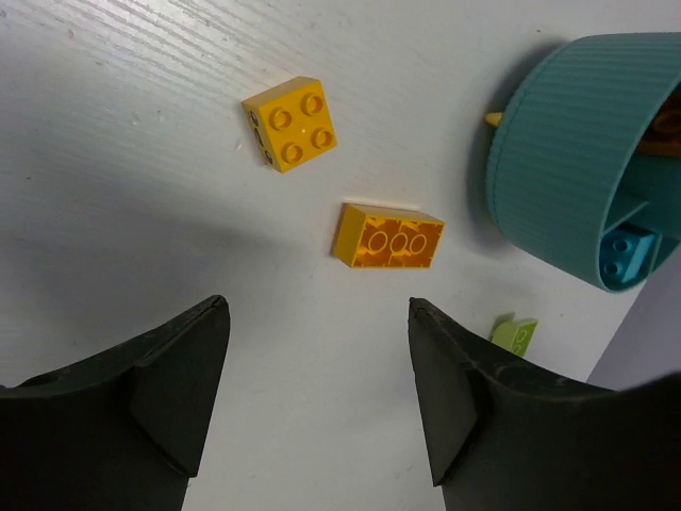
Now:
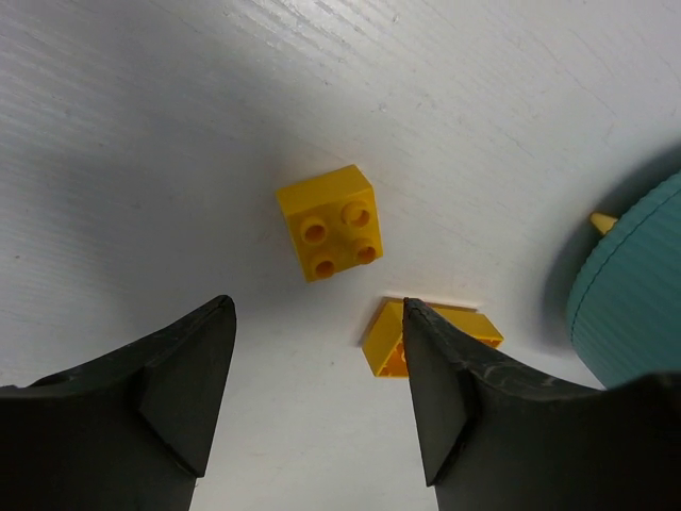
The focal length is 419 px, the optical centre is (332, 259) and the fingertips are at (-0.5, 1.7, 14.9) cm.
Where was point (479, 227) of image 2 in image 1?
[405, 131]
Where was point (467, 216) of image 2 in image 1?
[394, 122]
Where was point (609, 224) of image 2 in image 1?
[498, 117]
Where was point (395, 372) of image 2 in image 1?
[366, 263]
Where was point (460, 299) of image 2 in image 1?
[405, 202]
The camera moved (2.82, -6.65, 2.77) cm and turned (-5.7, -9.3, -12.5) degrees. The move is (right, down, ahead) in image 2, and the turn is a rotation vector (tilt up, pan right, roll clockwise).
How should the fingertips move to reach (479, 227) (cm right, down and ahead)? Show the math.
Match in image 1: (405, 131)
Lens distortion: small
With the camera's turn undone = (405, 131) rotated by (5.7, 9.3, 12.5) degrees = (515, 105)
Shift in y = 105 − 227 = -122 px
Pixels from centre = 105 − 259 = -154 px
Depth = (focal length × move down − pixels from centre × move ahead) ÷ shift = (419 × (-6.65) − (-154) × 2.77) ÷ (-122) = (-2786.35 − (-426.58)) ÷ (-122) = -2359.77 ÷ (-122) = 19.3 cm
Right of the camera = (x − centre x) × depth ÷ focal length = (479 − 332) × 19.3 ÷ 419 = 6.8 cm
Down from the camera = (y − centre y) × depth ÷ focal length = (227 − 259) × 19.3 ÷ 419 = -1.5 cm
Offset = (right, down, depth) − fingertips = (6.8, -1.5, 19.3) − (-0.5, 1.7, 14.9) = (7.3, -3.2, 4.4) cm
Would closing now pinch that exact spot? no
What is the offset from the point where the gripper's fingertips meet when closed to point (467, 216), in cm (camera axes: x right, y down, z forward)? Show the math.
Match in image 1: (394, 122)
Lens distortion: small
With the camera's turn undone = (394, 122) rotated by (5.7, 9.3, 12.5) degrees = (505, 93)
Shift in y = 93 − 216 = -123 px
Pixels from centre = 93 − 259 = -166 px
Depth = (focal length × move down − pixels from centre × move ahead) ÷ shift = (419 × (-6.65) − (-166) × 2.77) ÷ (-123) = (-2786.35 − (-459.82)) ÷ (-123) = -2326.53 ÷ (-123) = 18.9 cm
Right of the camera = (x − centre x) × depth ÷ focal length = (467 − 332) × 18.9 ÷ 419 = 6.1 cm
Down from the camera = (y − centre y) × depth ÷ focal length = (216 − 259) × 18.9 ÷ 419 = -1.9 cm
Offset = (right, down, depth) − fingertips = (6.1, -1.9, 18.9) − (-0.5, 1.7, 14.9) = (6.6, -3.6, 4.0) cm
Would closing now pinch that exact spot? no
